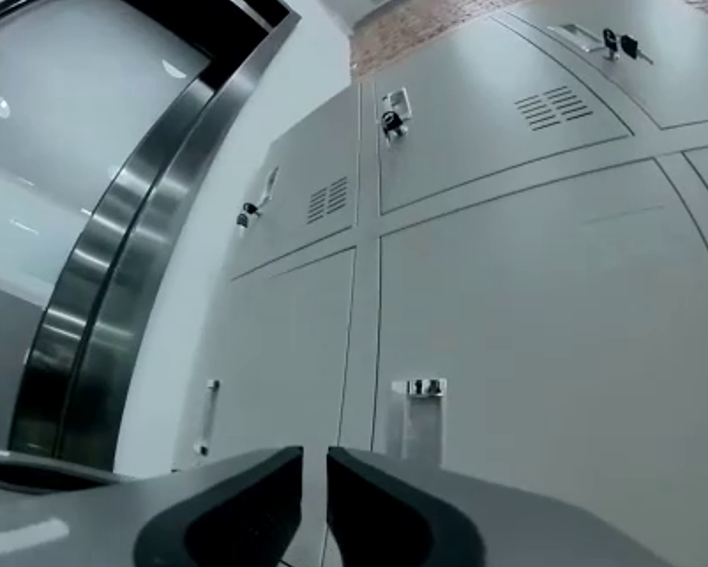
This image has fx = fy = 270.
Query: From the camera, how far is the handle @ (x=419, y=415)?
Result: ~6.9 in
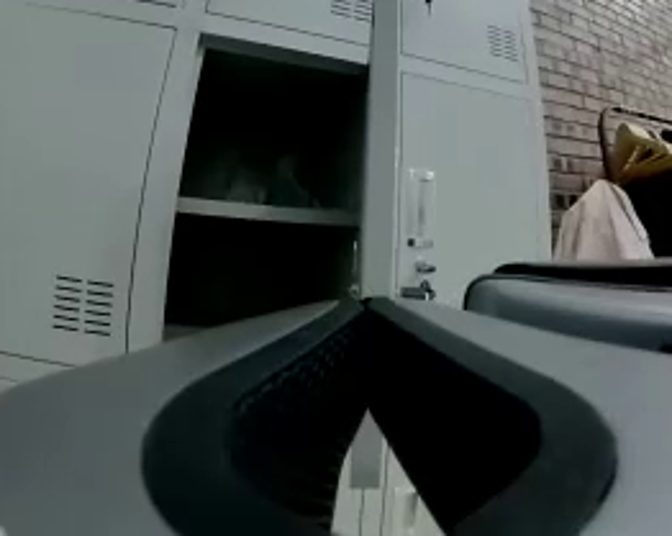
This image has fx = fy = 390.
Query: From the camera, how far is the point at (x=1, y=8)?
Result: ~12.8 in
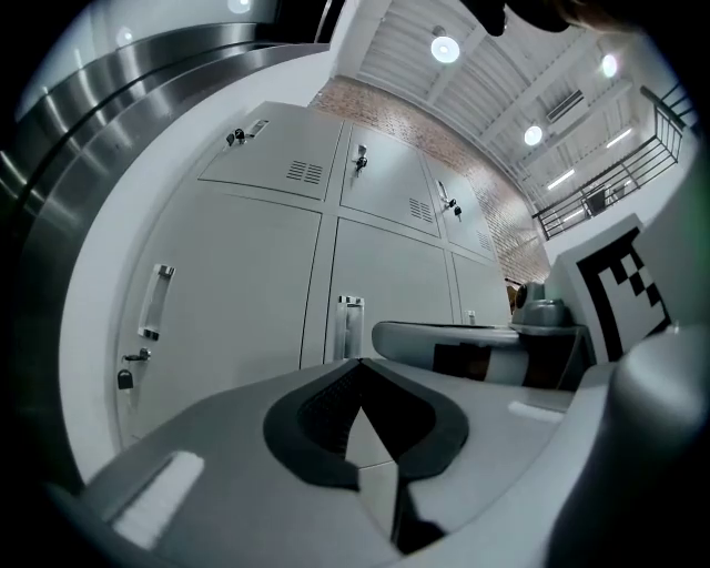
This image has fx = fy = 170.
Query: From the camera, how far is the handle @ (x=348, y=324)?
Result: ~9.5 in
